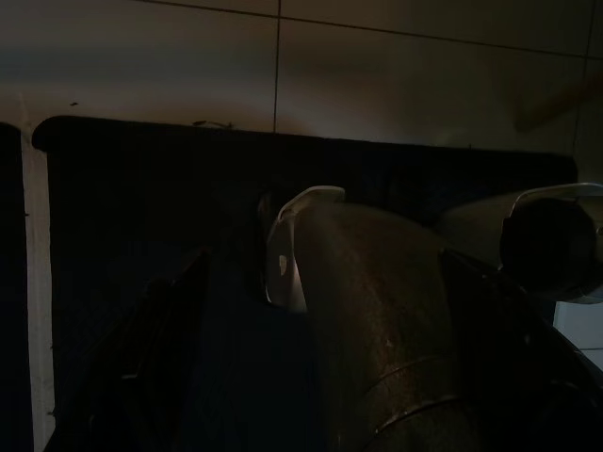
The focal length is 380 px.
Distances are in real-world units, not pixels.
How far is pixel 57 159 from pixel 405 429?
57.4 cm

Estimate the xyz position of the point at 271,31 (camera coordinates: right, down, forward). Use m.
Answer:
(-0.044, -0.287, 0.550)

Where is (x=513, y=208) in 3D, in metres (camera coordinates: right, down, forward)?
(0.180, -0.016, 0.317)

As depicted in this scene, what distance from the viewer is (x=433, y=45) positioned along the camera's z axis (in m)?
0.59

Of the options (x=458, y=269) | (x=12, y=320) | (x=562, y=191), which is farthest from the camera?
(x=12, y=320)

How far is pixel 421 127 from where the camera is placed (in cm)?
60.3

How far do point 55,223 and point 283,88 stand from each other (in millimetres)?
375

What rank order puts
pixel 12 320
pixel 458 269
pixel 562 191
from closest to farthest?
1. pixel 458 269
2. pixel 562 191
3. pixel 12 320

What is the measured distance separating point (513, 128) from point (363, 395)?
670mm

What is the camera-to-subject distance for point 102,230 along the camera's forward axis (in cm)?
52.8

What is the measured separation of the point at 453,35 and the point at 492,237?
1.439 feet

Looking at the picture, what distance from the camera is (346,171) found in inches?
22.60

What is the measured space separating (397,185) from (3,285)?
0.58 m

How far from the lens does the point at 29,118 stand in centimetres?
50.4

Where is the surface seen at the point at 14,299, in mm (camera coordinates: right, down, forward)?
(-401, 102, 520)

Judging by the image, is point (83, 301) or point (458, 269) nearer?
point (458, 269)

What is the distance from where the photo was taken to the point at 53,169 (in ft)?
1.68

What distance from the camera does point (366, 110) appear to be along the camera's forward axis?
22.75 inches

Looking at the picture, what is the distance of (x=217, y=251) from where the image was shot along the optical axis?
1.828ft

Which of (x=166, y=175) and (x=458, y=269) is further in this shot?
(x=166, y=175)

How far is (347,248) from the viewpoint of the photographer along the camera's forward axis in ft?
0.48

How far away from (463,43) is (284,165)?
35.4cm
